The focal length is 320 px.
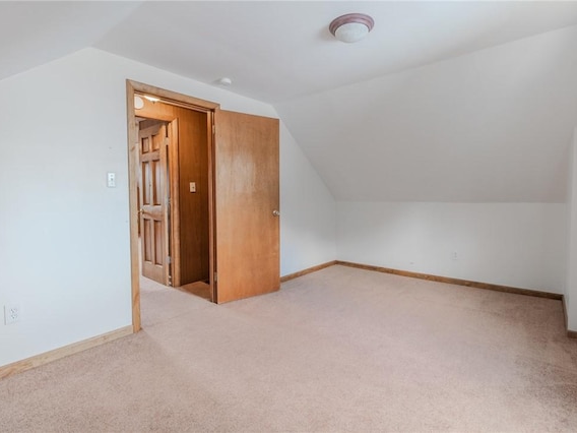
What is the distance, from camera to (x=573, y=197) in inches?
96.9

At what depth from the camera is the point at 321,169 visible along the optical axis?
14.9ft

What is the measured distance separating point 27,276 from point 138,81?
5.53 feet

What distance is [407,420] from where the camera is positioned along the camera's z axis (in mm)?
1615

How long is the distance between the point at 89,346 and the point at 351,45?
2.96 metres

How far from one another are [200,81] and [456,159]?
276cm

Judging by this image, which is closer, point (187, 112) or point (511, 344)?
point (511, 344)

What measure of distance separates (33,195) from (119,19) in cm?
128

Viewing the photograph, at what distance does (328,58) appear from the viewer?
8.31ft

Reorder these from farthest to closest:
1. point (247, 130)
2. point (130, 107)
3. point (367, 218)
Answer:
1. point (367, 218)
2. point (247, 130)
3. point (130, 107)

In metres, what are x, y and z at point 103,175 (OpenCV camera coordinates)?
(-1.44, -0.32, 2.51)

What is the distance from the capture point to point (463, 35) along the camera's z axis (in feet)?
7.01

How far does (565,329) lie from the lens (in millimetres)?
2618

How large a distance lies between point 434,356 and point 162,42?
2965 millimetres

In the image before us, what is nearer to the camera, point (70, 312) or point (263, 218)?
point (70, 312)

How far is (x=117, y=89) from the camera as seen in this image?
2.57 metres

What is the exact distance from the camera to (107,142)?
99.8 inches

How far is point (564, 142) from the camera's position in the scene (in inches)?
108

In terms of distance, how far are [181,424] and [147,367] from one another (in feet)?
2.20

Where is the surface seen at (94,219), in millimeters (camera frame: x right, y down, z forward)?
(-1482, 19, 2476)

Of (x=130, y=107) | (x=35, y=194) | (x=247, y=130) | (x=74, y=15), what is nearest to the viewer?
(x=74, y=15)

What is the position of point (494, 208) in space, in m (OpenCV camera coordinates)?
(2.44, -0.09, 3.73)
